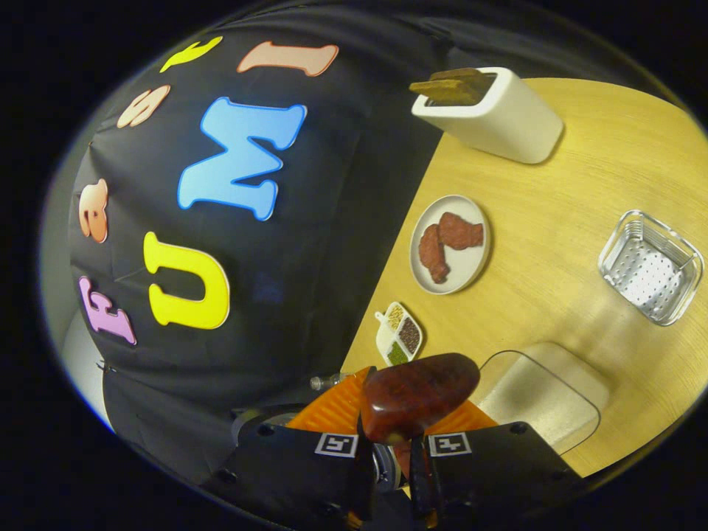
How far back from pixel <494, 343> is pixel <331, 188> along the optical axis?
Subtracting the depth of pixel <494, 343> from that of pixel <331, 188> gives 28.1 cm.
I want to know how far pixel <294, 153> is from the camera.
The camera sees pixel <294, 153> at a depth of 51.7 cm.
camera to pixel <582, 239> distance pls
Relative to the camera, pixel <582, 239> sits at a depth of 18.6 cm.
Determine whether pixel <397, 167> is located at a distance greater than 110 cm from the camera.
Nope.
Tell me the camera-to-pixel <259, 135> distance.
The distance from the camera to pixel <259, 135> is 47.6 cm.
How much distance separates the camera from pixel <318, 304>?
The estimated depth of pixel <318, 304> from the camera is 70.3 cm.
